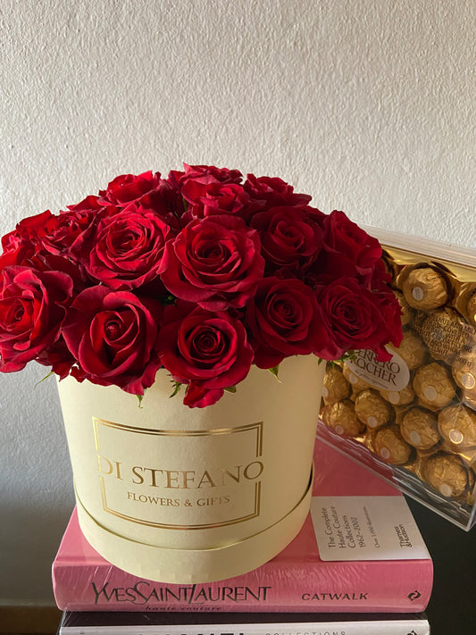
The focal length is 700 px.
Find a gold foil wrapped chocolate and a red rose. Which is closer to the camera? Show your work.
Gold foil wrapped chocolate: at (446, 334), depth ≈ 54.0 cm
Red rose: at (113, 338), depth ≈ 41.4 cm
Depths: 41.4 < 54.0
Closer to the camera: red rose
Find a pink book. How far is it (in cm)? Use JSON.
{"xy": [302, 577], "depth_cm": 52.8}
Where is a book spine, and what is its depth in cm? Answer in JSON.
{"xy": [256, 589], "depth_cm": 52.8}
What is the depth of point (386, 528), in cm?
56.1
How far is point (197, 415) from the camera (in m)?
0.45
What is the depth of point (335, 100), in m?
0.65
